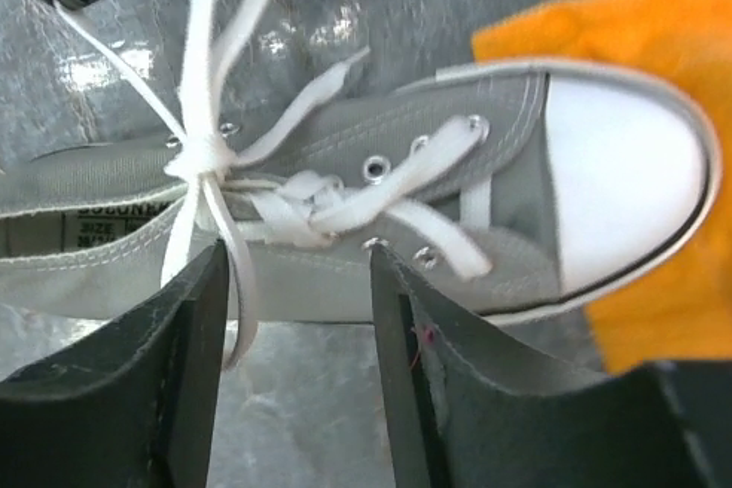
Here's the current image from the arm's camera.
(1) so is the orange cushion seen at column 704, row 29 left of the tool tip or what
Answer yes or no.
Solution: no
(2) How much more forward travel do the fingers need to be level with the shoe (cm)? Reply in plain English.
Solution: Moving straight along its axis, the tool tip reaches the level of the shoe after 3.5cm.
(3) Left/right offset of the shoe with respect to the end effector (cm)? Reply in plain English.
Solution: The side offset from the fingertips to the shoe works out to 7.2cm right.
(4) The gripper needs to line up with the white toe cap; what side-to-side move does that take (cm)? Reply in plain English.
Solution: For the fingers to line up with the white toe cap, the hand should shift 10.1cm right.
(5) What is the forward (approach-axis) distance from the jaw tips to the orange cushion (cm)? Reply in plain English.
Solution: The forward distance from the fingertips along the gripper's pointing direction to the orange cushion is 8.4cm.
(6) Tell me which way, left or right, the TCP should go for the knot seen at column 206, row 155. Reply in plain English.
Solution: To bring the tool in line with the knot seen at column 206, row 155, nudge it left.
